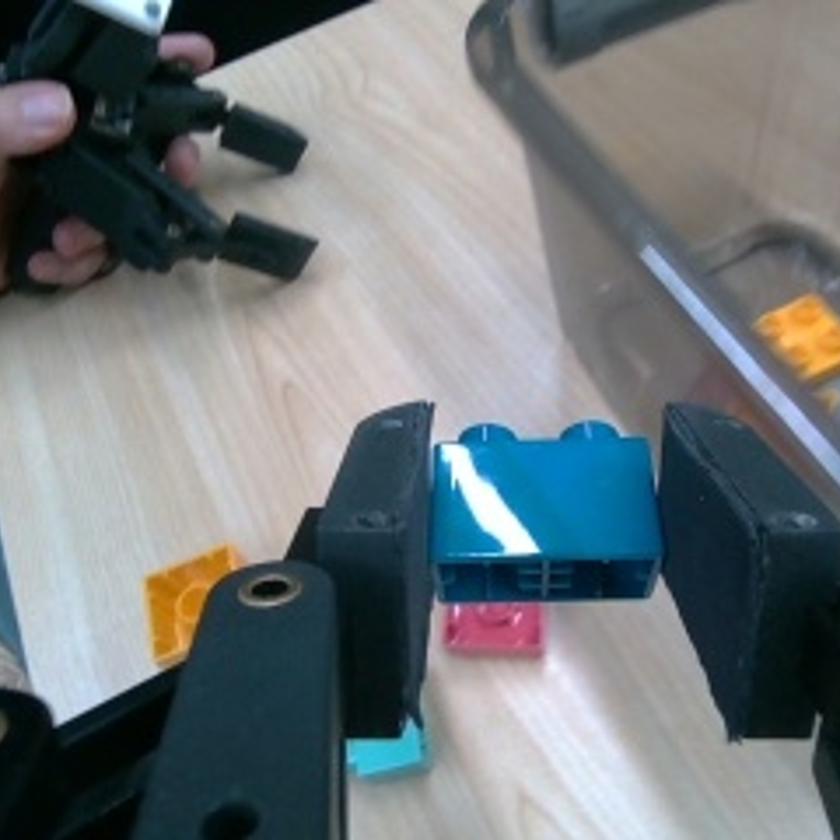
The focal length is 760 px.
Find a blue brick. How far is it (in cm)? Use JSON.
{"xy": [544, 526], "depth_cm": 9.8}
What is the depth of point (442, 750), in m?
0.232
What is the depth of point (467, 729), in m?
0.235
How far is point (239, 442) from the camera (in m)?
0.309
